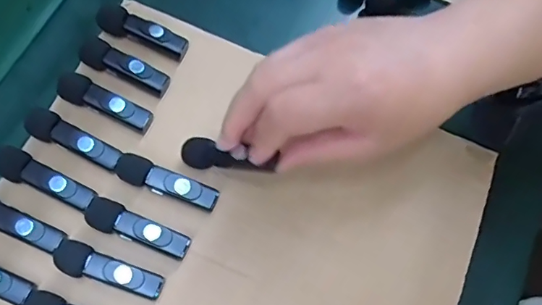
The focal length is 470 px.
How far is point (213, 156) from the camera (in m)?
0.280
